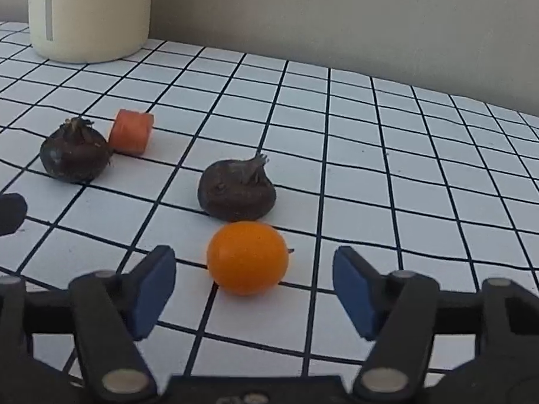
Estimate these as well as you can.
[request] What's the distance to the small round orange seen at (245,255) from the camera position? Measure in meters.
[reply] 0.19 m
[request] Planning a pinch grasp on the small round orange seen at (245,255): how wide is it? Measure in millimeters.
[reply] 37 mm
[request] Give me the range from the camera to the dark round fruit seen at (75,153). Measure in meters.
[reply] 0.25 m
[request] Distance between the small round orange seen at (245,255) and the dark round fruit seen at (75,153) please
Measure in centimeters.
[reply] 13 cm
